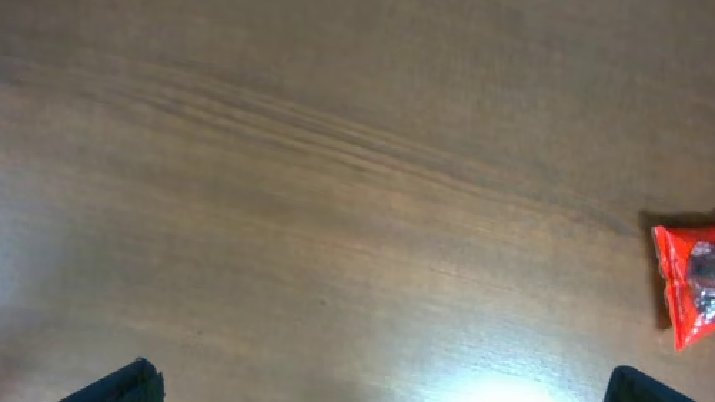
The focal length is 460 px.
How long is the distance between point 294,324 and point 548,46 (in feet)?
1.072

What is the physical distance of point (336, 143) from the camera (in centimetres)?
39.1

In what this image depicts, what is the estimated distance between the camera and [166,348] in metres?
0.380

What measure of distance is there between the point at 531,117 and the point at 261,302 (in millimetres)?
281

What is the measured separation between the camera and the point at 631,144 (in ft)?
1.337

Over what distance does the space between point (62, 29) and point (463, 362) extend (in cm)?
42.7

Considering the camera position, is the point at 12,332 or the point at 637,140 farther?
the point at 637,140

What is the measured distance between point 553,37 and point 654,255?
219mm

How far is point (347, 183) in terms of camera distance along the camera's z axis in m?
0.391

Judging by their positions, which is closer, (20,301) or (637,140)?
(20,301)

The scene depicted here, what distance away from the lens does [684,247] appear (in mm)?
384

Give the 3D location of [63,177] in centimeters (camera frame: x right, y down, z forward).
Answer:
(-23.2, -1.8, 37.8)

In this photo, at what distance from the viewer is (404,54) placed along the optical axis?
1.300ft

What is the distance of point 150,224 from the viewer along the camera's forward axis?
381mm

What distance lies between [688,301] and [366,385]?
0.289 meters

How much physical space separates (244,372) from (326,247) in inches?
4.88

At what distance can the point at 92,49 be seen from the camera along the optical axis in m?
0.381

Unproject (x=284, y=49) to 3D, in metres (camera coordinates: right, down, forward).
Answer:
(-0.059, -0.125, 0.390)

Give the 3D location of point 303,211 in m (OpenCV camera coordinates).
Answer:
(-0.044, 0.009, 0.388)

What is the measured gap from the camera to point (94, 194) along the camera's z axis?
37.9 cm
